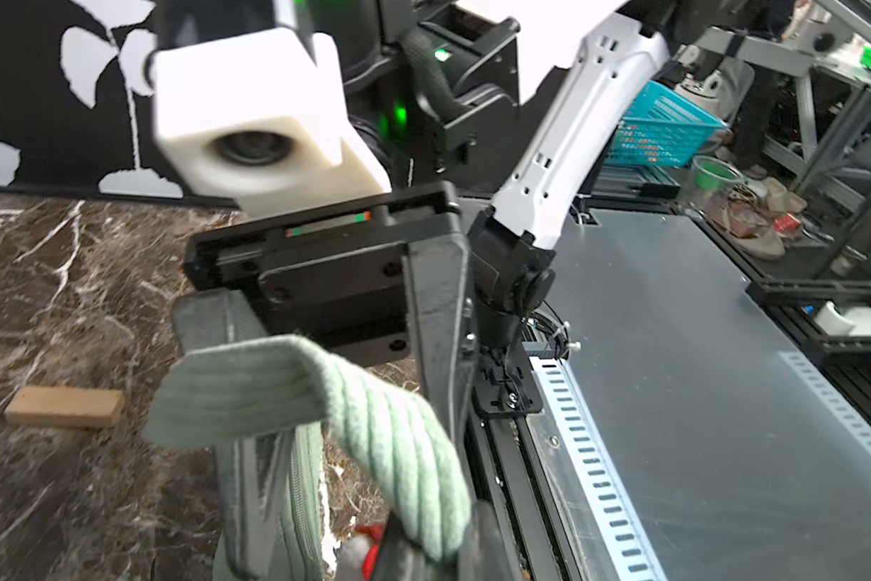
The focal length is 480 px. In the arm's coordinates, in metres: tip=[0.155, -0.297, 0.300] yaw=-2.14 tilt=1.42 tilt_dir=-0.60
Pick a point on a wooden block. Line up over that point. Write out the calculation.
Wooden block: at (42, 407)
Going straight down, the gripper lands at: (444, 523)
Gap right in the picture ≈ -0.279 m
Gap up in the picture ≈ 0.195 m
Picture right, in the arm's axes = (cos(yaw), sin(yaw)) = (cos(-2.14), sin(-2.14)) = (-0.539, -0.842)
Picture up, in the arm's axes = (-sin(yaw), cos(yaw)) = (0.842, -0.539)
Move = gap right × picture right + gap up × picture up = -0.279 × (-0.539, -0.842) + 0.195 × (0.842, -0.539) = (0.315, 0.130) m
Goal = tip + move = (0.155, -0.297) + (0.315, 0.130) = (0.470, -0.167) m
Distance to move = √(0.315² + 0.130²) = 0.341 m
Lined up to begin with (within 0.02 m)? 0.341 ≥ 0.02, so no
